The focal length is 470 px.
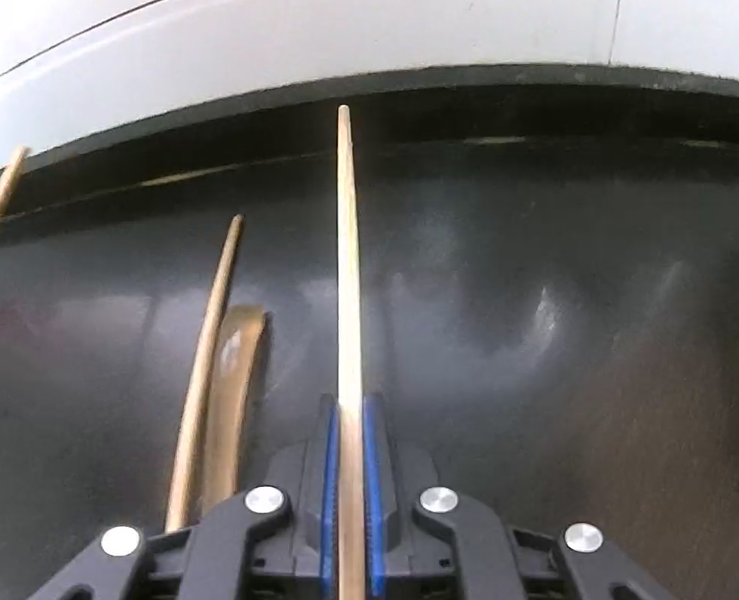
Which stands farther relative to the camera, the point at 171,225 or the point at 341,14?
the point at 171,225

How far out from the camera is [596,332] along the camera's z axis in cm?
20.3

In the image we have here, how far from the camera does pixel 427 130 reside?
0.28 m

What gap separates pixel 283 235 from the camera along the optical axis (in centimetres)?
25.8

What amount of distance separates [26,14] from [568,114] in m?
0.35

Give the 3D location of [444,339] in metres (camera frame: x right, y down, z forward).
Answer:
(0.035, 0.018, 0.214)

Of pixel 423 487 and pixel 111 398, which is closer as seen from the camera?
pixel 423 487

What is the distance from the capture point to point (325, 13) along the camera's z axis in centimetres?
22.2

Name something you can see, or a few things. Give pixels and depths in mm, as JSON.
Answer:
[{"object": "loose chopstick", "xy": [206, 362], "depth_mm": 223}]

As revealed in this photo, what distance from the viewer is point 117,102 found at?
0.27 m

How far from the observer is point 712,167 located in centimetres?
23.9

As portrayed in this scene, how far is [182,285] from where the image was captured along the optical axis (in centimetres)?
25.2

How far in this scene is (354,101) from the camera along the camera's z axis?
0.26 metres

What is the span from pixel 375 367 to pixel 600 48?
0.767 feet

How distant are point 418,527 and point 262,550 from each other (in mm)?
29

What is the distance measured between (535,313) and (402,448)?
0.14m

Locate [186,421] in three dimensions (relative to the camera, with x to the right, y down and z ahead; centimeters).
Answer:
(-8.9, 5.9, 20.7)

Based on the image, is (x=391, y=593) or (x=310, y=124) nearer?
(x=391, y=593)
